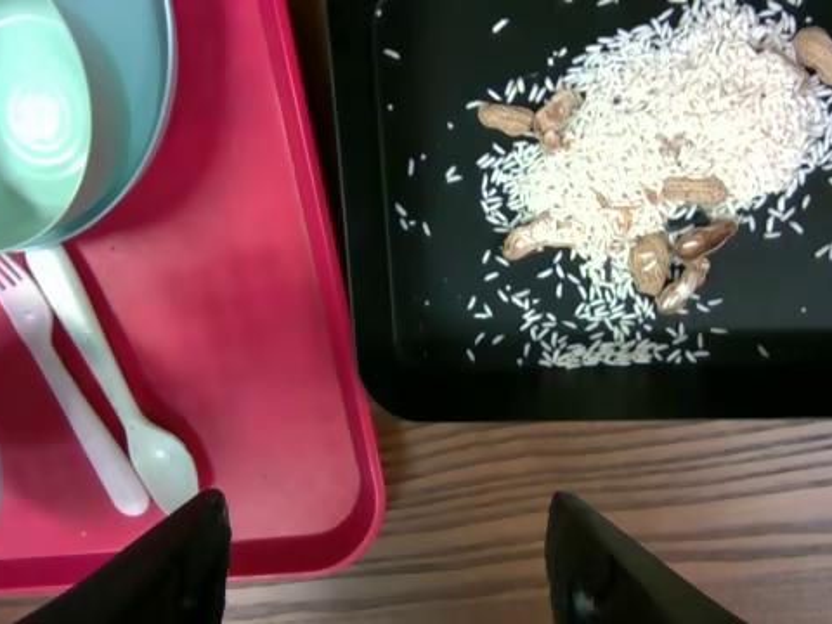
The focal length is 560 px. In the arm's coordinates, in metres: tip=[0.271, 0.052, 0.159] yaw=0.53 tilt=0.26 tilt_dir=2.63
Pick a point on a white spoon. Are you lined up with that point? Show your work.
White spoon: at (162, 460)
Spot straight below the gripper: (436, 313)
Error right in the image: about -0.139 m
Error up in the image: about -0.082 m
Image right, in the arm's axes = (cos(yaw), sin(yaw)) = (cos(0.53), sin(0.53)) = (0.863, 0.506)
Image up, in the arm's axes = (-sin(yaw), cos(yaw)) = (-0.506, 0.863)
Move = error right * image right + error up * image up = -0.139 * (0.863, 0.506) + (-0.082) * (-0.506, 0.863) = (-0.078, -0.141) m
Goal = tip + move = (0.271, 0.052) + (-0.078, -0.141) = (0.193, -0.089) m
Distance to move = sqrt((-0.078)^2 + (-0.141)^2) = 0.161 m
Lined up (within 0.02 m)? 0.161 >= 0.02, so no
